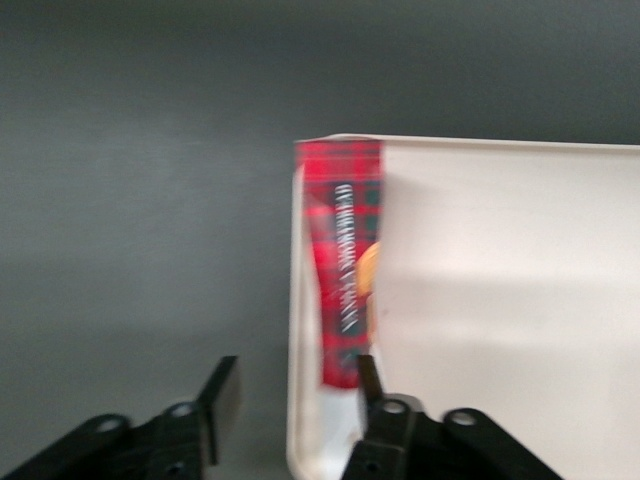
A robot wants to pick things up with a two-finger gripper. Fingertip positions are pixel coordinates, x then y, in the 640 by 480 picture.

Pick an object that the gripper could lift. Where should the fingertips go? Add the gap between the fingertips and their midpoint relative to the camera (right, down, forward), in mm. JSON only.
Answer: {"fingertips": [[289, 262], [390, 261]], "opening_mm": 58, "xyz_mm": [10, 9, 223]}

